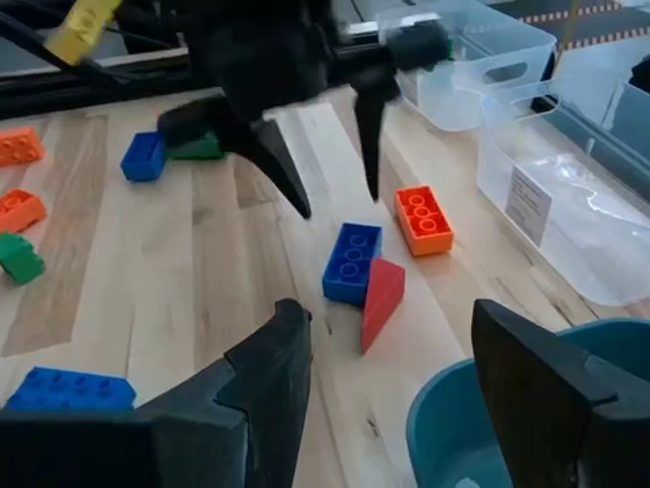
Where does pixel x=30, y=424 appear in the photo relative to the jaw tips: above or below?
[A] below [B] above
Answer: [A]
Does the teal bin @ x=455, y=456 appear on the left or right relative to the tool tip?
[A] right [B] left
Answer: [A]
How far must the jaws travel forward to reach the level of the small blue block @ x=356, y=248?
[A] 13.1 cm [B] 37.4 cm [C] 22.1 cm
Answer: [C]
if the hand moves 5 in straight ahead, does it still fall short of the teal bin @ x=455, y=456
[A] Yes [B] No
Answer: [B]
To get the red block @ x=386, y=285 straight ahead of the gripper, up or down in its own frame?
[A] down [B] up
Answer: [A]
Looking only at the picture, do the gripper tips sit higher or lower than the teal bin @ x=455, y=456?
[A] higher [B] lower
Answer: [A]
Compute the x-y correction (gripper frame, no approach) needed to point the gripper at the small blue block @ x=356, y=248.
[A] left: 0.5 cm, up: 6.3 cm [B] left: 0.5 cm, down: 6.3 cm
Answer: [B]
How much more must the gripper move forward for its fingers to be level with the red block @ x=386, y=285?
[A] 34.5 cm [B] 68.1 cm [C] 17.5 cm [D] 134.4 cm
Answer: [C]
